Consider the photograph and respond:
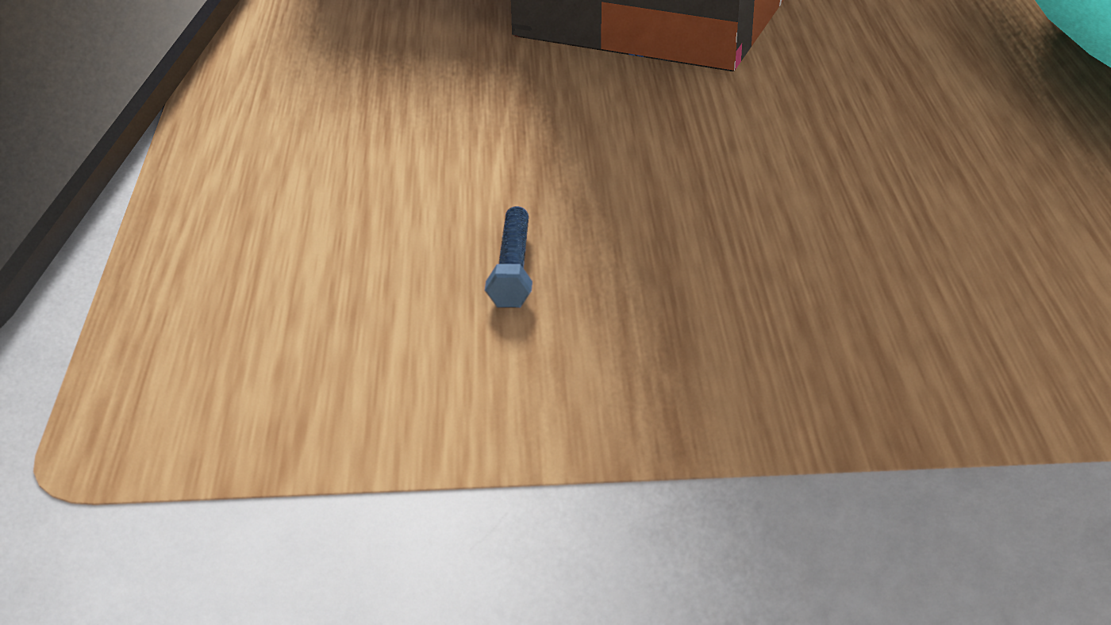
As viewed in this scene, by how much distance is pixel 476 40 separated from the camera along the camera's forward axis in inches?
14.96

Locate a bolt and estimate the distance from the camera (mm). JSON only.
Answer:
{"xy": [510, 268], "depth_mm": 277}

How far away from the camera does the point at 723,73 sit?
0.362m

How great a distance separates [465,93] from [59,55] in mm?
98

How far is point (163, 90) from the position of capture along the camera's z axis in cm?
34.7

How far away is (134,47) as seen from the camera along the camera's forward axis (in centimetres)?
35.6

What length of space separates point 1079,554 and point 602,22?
0.194 m

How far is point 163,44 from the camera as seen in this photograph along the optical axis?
35.7cm

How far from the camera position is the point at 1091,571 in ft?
0.727

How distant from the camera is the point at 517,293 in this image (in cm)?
27.8

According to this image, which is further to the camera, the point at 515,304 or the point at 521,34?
the point at 521,34

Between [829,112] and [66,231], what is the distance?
173 mm

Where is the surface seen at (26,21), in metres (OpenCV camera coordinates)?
(-0.134, -0.074, 0.369)

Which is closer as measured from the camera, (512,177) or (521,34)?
(512,177)

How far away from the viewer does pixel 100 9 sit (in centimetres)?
37.5

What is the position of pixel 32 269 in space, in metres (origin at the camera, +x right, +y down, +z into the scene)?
(-0.102, -0.008, 0.284)

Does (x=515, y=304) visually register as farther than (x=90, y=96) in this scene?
No

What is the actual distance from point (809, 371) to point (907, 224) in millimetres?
57
